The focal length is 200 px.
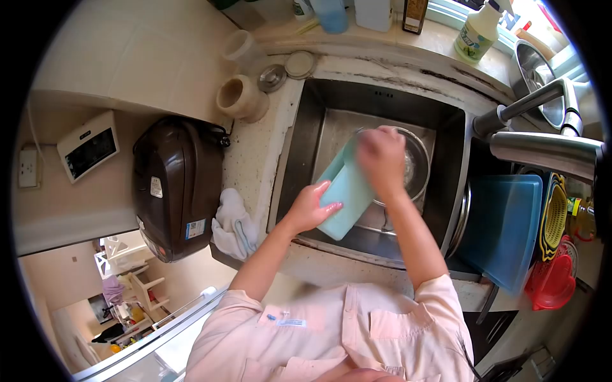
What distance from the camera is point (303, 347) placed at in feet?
0.67

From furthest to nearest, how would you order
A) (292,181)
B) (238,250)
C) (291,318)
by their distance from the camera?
(292,181) > (238,250) > (291,318)

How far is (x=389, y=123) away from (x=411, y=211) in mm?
404

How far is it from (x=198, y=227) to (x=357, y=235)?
1.589 feet

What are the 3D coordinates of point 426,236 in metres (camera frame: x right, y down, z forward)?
(0.205, 0.073, 0.296)

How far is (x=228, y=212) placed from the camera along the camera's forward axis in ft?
1.42

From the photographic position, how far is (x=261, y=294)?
0.36 meters

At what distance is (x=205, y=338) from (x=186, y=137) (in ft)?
1.24

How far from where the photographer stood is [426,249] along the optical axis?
0.29m

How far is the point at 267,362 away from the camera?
16.7 cm

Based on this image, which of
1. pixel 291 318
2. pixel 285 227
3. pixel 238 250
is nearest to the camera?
pixel 291 318

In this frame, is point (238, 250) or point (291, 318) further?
point (238, 250)

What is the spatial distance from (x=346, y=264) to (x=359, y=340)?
22.3 centimetres

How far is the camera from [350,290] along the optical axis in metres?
0.36

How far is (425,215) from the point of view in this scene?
554 millimetres

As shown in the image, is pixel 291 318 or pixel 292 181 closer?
pixel 291 318

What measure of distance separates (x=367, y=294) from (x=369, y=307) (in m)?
0.05

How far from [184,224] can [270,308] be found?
0.25 meters

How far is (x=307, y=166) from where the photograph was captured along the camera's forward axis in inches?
23.96

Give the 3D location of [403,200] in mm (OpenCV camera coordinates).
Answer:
(162, 9, 312)

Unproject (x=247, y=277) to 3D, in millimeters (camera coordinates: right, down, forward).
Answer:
(-119, 159, 336)

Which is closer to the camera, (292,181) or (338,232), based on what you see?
(338,232)

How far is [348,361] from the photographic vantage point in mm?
180
